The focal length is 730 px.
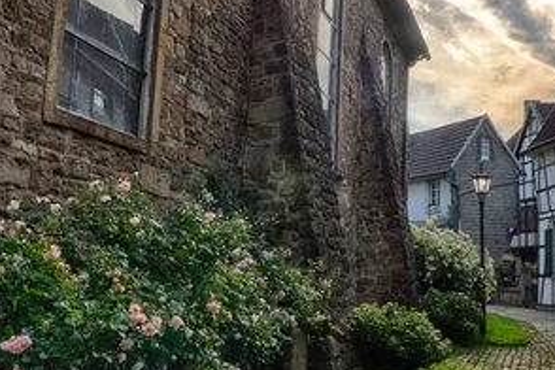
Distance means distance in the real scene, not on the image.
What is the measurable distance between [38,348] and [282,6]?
6057 mm

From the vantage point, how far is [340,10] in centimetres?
1279

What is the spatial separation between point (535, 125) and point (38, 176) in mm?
23245

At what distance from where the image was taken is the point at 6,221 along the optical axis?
4957 mm

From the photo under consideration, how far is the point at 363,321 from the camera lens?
8.85 metres

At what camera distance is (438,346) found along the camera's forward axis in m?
8.74

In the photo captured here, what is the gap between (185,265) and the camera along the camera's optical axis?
5.21m

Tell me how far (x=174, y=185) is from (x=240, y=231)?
55.8 inches

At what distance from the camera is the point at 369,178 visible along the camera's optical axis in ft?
44.5

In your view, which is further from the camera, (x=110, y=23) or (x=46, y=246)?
(x=110, y=23)

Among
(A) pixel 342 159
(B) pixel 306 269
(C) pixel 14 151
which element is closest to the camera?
(C) pixel 14 151

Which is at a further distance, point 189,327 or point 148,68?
point 148,68

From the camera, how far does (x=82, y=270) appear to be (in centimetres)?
464

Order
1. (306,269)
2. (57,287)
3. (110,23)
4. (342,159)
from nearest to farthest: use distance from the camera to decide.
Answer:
(57,287) → (110,23) → (306,269) → (342,159)

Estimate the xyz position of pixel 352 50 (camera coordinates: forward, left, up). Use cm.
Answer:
(1345, -140, 253)

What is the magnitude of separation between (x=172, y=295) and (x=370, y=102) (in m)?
9.77

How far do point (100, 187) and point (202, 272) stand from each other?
3.26 ft

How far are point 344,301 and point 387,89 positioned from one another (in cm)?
897

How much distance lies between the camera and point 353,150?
44.1 feet

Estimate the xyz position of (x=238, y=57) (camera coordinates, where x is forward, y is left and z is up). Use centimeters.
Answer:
(849, 45, 150)

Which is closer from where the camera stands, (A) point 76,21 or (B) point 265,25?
(A) point 76,21

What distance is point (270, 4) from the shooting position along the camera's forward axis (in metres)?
8.84

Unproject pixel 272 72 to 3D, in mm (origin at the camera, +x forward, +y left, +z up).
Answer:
(8590, 54, 1337)
